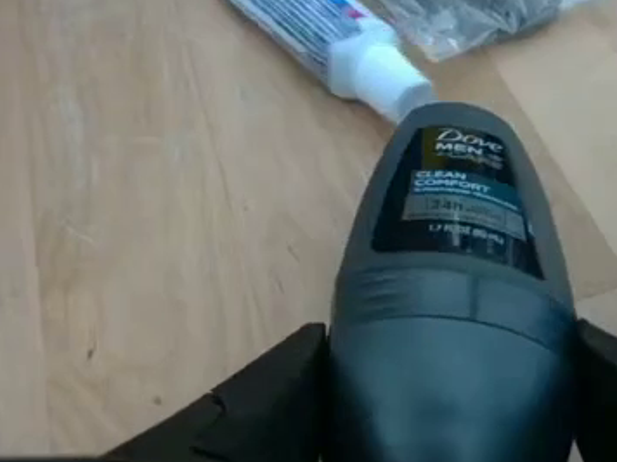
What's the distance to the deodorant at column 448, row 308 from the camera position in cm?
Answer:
8.4 cm
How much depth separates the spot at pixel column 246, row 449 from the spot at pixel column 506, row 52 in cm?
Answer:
11.7 cm
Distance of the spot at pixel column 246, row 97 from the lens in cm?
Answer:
16.9 cm
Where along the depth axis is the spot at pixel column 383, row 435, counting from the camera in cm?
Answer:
7.9 cm
